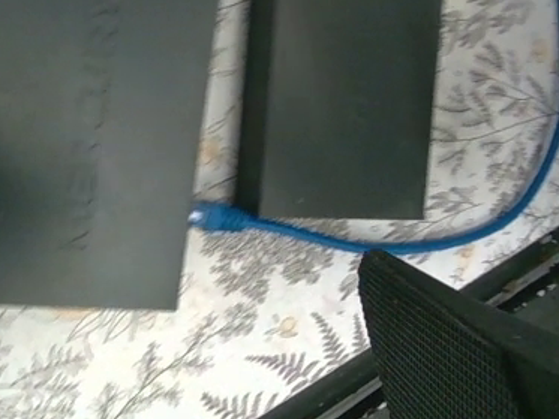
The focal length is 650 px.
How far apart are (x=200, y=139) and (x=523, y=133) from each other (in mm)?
232

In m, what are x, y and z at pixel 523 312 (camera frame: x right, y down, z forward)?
(0.150, 0.063, 0.433)

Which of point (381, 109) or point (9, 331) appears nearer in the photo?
point (9, 331)

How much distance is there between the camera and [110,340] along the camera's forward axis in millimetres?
287

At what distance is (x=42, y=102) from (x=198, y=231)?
0.101 m

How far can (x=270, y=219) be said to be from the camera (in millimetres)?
312

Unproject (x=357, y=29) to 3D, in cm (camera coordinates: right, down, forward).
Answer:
(3.6, -8.5, 30.6)

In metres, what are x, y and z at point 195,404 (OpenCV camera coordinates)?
(-0.042, 0.095, 0.316)

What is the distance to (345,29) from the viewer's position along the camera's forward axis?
30.3 cm

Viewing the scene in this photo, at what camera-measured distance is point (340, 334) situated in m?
0.359

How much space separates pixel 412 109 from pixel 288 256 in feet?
0.314

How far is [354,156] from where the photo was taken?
0.315 metres

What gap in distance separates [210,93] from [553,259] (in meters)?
0.274

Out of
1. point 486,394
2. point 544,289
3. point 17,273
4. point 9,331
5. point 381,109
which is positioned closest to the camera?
point 486,394

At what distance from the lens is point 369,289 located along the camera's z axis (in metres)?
0.147

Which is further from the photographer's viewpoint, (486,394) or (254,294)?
(254,294)

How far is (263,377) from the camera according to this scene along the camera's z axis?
1.100 ft

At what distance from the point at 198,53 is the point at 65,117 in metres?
0.063

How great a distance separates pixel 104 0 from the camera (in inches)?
9.44

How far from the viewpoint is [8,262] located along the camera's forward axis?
9.20 inches

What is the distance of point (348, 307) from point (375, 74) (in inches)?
4.95

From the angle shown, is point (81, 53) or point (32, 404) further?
point (32, 404)

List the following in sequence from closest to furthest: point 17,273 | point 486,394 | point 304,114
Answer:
point 486,394
point 17,273
point 304,114
